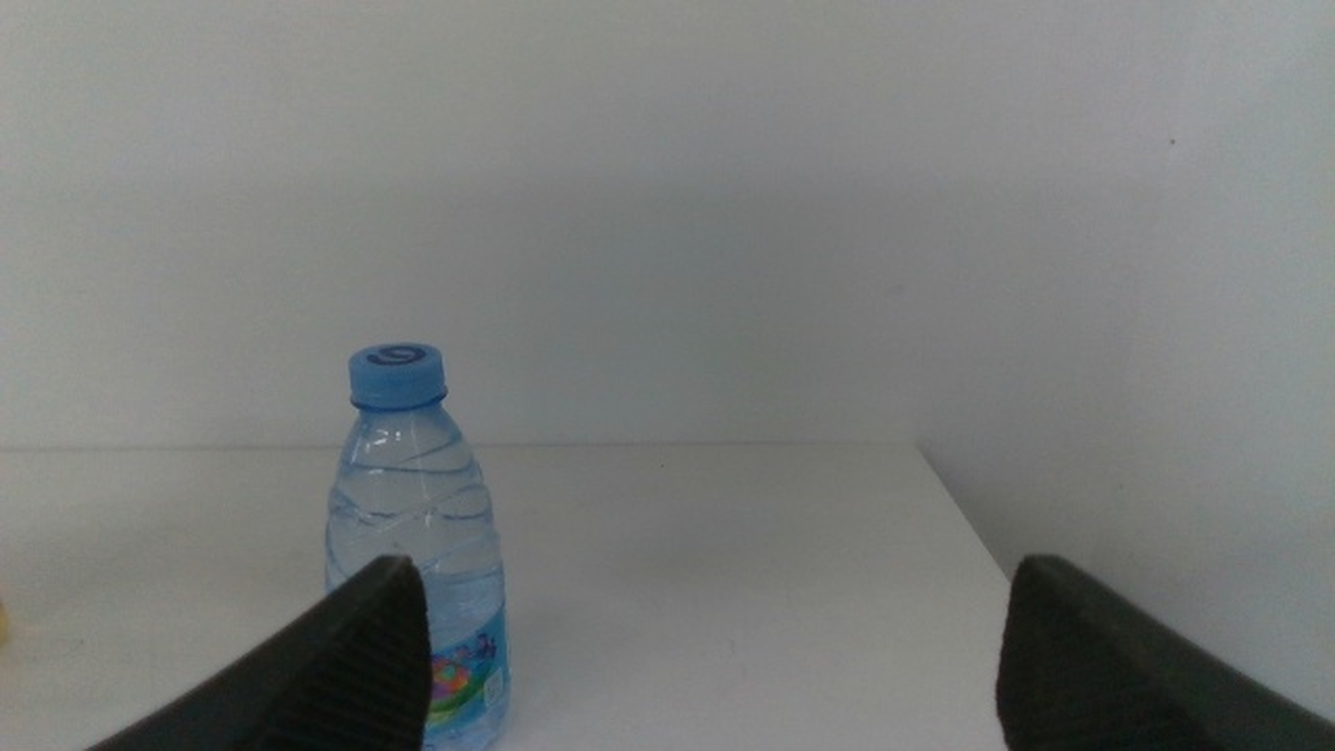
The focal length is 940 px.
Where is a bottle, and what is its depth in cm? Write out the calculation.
Location: (409, 499)
Edge pixels: (326, 552), (497, 544)
Size in the image = sqrt((497 - 326)^2 + (552 - 544)^2) = 171 px
Real size: about 5.9 cm
Distance = focal length * real size / size in the image = 940 * 5.9 / 171 = 32.4 cm
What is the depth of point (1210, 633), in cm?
55.2
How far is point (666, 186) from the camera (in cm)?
58.7
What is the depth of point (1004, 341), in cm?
63.4
